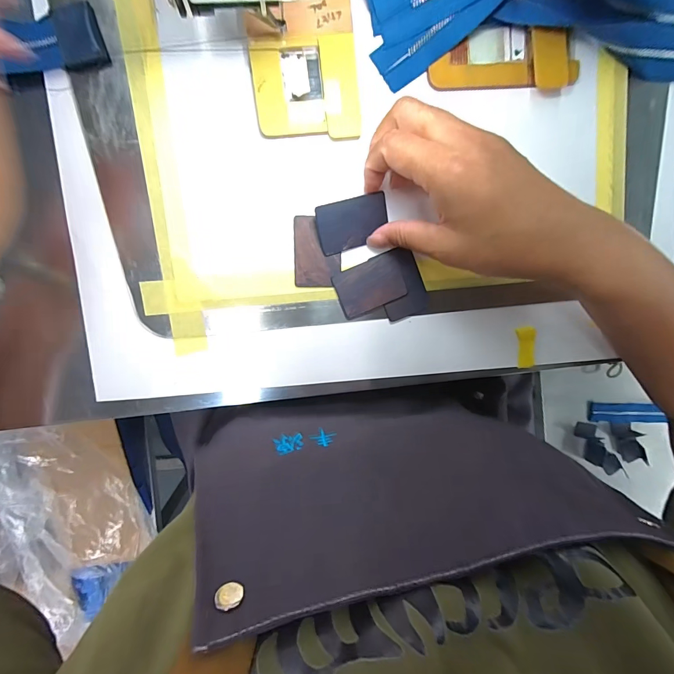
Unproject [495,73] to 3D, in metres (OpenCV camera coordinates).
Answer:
(0.116, -0.192, 0.258)

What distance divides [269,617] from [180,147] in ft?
0.909

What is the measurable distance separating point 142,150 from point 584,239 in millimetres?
283

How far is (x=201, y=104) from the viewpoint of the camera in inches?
9.61

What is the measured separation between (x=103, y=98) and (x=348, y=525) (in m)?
0.305

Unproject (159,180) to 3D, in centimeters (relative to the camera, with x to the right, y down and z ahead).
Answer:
(-12.4, -10.9, 24.7)

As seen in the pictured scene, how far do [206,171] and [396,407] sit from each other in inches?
8.72

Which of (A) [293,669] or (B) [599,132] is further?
(B) [599,132]

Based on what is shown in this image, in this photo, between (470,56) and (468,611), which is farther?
(470,56)

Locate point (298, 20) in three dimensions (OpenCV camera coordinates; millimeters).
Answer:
(-25, -211, 237)

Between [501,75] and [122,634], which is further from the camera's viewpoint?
[501,75]

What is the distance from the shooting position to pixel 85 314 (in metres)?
0.254

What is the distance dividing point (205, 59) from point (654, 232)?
1.203 ft

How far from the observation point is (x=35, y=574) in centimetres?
41.1

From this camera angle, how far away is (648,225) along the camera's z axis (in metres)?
0.289

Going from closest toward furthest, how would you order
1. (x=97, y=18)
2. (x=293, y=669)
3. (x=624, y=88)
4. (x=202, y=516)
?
1. (x=293, y=669)
2. (x=202, y=516)
3. (x=97, y=18)
4. (x=624, y=88)

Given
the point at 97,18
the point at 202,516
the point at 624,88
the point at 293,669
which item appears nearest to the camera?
the point at 293,669

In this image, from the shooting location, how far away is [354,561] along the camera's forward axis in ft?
0.534

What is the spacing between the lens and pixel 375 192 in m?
0.250

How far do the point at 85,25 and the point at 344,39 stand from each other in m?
0.167

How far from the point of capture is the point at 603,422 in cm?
60.2

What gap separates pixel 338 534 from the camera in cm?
17.1

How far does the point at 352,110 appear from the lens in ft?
0.815
